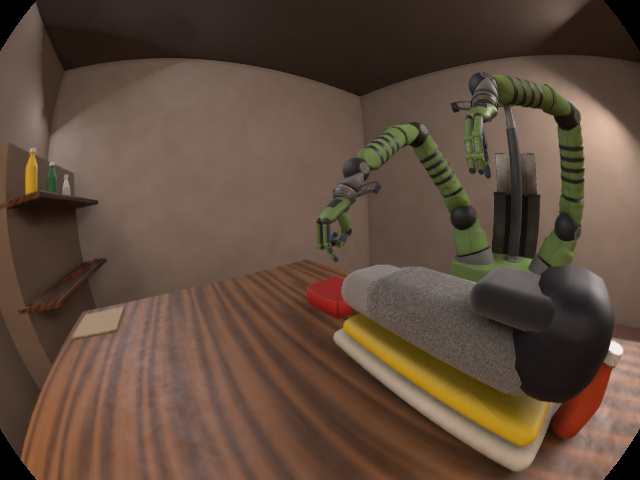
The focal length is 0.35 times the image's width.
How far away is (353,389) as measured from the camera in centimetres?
29.7

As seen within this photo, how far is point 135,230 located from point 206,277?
2.409 feet

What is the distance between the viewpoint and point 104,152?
1052 millimetres

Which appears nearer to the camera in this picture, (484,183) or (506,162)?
(506,162)

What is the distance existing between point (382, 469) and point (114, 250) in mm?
1981

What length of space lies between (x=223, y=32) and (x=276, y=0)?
0.519 m

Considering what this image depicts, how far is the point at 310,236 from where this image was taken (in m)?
2.402

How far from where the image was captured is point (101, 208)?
111.1 centimetres

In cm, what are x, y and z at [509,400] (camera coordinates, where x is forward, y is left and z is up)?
(14.3, -22.0, -18.6)

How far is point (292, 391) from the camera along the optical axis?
299 mm

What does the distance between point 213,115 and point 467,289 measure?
2.086 m

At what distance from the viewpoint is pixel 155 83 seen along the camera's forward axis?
3.881ft

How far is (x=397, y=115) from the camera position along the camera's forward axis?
2294mm

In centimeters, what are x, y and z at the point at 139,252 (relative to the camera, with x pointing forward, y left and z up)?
(135.8, 141.7, -9.8)

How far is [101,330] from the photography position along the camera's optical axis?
37.0cm

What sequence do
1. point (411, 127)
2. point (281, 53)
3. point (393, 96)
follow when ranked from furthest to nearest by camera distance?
1. point (393, 96)
2. point (281, 53)
3. point (411, 127)

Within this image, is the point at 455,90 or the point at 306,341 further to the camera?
the point at 455,90

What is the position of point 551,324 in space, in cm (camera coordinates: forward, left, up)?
(9.8, -18.1, -6.6)

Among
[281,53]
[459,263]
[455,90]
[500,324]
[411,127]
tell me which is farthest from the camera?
[455,90]

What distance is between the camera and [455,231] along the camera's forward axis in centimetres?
83.4

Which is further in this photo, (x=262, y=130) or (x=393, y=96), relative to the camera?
(x=393, y=96)

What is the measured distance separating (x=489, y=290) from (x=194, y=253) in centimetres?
192.3

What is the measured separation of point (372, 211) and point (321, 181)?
87.9cm
